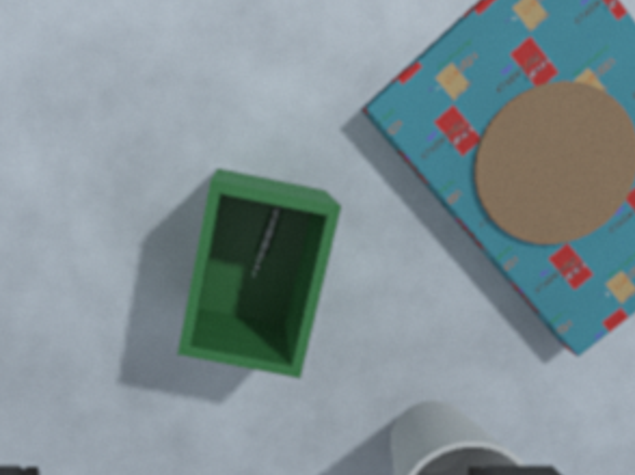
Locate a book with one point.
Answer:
[612,57]

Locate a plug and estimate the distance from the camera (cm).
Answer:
(266, 236), 41.2 cm

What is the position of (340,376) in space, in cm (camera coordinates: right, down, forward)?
(1.3, 8.9, 44.2)

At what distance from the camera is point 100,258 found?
415mm

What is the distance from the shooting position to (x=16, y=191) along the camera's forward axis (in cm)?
40.4

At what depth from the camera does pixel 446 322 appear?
443 mm

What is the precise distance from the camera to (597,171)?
1.341ft

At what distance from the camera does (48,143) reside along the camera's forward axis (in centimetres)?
40.1

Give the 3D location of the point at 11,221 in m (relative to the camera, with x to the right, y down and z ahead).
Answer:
(-0.184, -0.010, 0.406)

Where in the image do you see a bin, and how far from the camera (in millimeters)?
[264, 299], 426 millimeters

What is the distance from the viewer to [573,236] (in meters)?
0.414

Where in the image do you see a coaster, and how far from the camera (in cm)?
[556,163], 40.6 cm

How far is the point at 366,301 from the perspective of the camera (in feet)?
1.429

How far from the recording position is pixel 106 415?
432 mm
